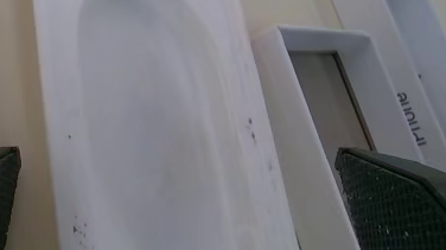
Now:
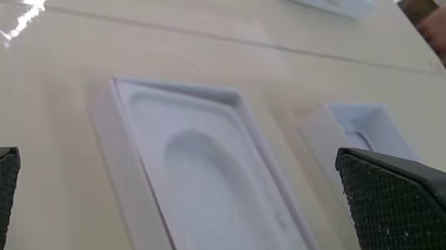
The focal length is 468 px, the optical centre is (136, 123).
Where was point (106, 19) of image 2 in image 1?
out of view
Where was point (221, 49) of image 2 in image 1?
out of view
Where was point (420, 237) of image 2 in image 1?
on the gripper
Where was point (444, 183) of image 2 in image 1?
on the gripper
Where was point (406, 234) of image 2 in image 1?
on the gripper
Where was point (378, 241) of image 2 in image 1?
on the gripper
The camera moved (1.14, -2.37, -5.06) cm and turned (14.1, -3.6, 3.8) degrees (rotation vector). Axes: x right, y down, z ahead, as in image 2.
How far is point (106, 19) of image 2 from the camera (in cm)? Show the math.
In image 1: out of view, so can't triangulate
Depth by eye ≈ 26.9 cm
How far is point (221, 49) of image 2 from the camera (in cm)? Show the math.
In image 1: out of view, so can't triangulate
Depth by eye ≈ 32.6 cm
